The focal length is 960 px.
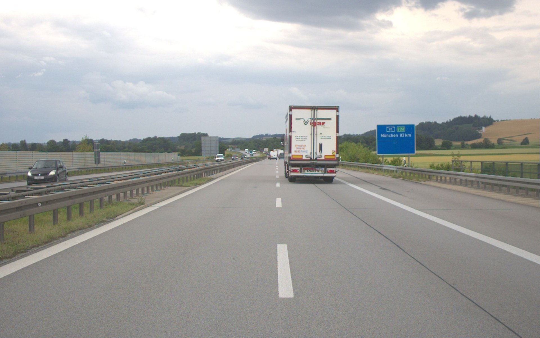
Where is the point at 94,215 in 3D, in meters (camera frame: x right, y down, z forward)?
(-4.14, 1.17, 22.98)

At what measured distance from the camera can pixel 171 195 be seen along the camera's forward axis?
1315 inches

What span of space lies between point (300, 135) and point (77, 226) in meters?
29.6

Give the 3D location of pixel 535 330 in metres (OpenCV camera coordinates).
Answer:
(2.37, 1.45, 8.54)

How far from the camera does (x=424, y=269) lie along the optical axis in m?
13.2

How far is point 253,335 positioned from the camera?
8150 millimetres

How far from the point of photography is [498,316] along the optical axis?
30.3 feet

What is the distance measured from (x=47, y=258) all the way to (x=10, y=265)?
832 mm

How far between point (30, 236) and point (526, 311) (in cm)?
1021

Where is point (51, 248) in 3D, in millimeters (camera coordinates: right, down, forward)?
(-3472, 1323, 15463)

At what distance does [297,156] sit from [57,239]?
32.4 metres

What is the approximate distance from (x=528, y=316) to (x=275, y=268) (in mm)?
4399

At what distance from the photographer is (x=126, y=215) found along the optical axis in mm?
23406

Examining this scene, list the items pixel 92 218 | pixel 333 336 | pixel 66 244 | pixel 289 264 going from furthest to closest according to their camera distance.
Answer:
pixel 92 218 > pixel 66 244 > pixel 289 264 > pixel 333 336

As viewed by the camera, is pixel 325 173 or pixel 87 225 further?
pixel 325 173

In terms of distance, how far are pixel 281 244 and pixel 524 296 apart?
258 inches

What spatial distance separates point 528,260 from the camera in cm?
1433

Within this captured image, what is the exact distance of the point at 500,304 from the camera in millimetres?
10060

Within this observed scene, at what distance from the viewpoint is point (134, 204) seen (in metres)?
26.1

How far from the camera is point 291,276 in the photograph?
12.2 metres

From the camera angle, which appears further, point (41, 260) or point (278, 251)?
point (278, 251)

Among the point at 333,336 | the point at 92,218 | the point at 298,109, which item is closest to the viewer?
the point at 333,336

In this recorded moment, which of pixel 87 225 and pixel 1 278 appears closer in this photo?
pixel 1 278
